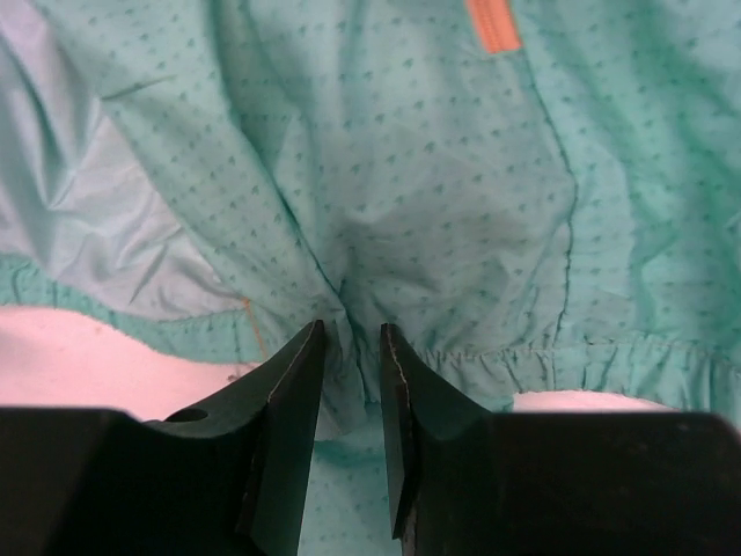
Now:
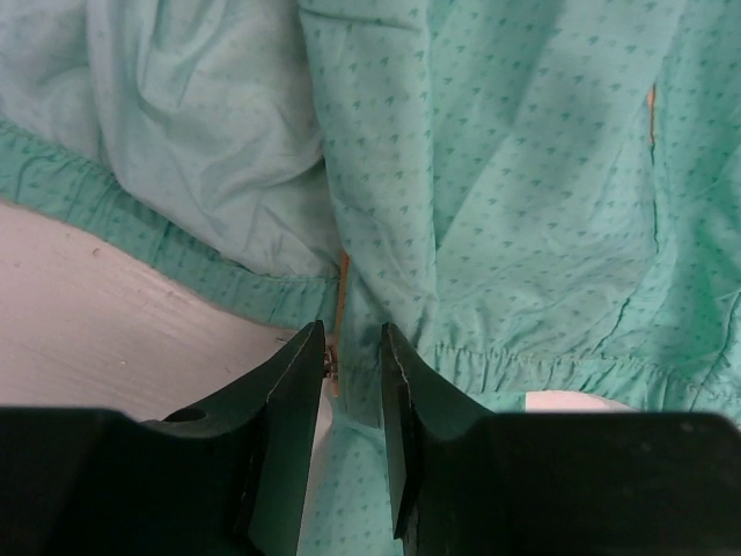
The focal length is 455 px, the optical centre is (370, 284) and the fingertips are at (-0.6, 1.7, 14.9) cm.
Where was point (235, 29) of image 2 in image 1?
[99, 130]
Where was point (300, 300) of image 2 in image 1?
[211, 337]
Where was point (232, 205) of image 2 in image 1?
[140, 264]
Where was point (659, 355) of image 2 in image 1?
[697, 326]
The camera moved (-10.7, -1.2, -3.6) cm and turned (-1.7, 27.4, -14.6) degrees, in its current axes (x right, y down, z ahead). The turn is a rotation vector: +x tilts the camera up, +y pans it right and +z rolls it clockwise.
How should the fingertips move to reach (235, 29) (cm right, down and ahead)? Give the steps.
In image 1: (99, 130)
Lens distortion: small
With the camera's turn undone = (99, 130) rotated by (1.7, -27.4, 14.6) degrees = (-268, -120)
Parallax in x = -268 - 235 = -503 px
Pixels from centre = -268 - 370 = -638 px
Depth = (focal length × move right - pixels from centre × move ahead) / parallax = (455 × (-10.7) - (-638) × (-3.6)) / (-503) = (-4868.5 - 2296.8) / (-503) = -7165.3 / (-503) = 14.2 cm
Right of the camera = (x - centre x) × depth / focal length = (235 - 370) × 14.2 / 455 = -4.2 cm
Down from the camera = (y - centre y) × depth / focal length = (29 - 284) × 14.2 / 455 = -8.0 cm
From the fingertips = (right, down, depth) - fingertips = (-4.2, -8.0, 14.2) - (-0.6, 1.7, 14.9) = (-3.6, -9.7, -0.7) cm
Between the fingers? no
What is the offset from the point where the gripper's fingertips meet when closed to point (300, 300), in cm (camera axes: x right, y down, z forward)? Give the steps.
In image 1: (211, 337)
Lens distortion: small
With the camera's turn undone = (211, 337) rotated by (1.7, -27.4, 14.6) degrees = (-120, 248)
Parallax in x = -120 - 300 = -420 px
Pixels from centre = -120 - 370 = -490 px
Depth = (focal length × move right - pixels from centre × move ahead) / parallax = (455 × (-10.7) - (-490) × (-3.6)) / (-420) = (-4868.5 - 1764) / (-420) = -6632.5 / (-420) = 15.8 cm
Right of the camera = (x - centre x) × depth / focal length = (300 - 370) × 15.8 / 455 = -2.4 cm
Down from the camera = (y - centre y) × depth / focal length = (300 - 284) × 15.8 / 455 = 0.6 cm
From the fingertips = (right, down, depth) - fingertips = (-2.4, 0.6, 15.8) - (-0.6, 1.7, 14.9) = (-1.8, -1.1, 0.9) cm
Between the fingers? maybe
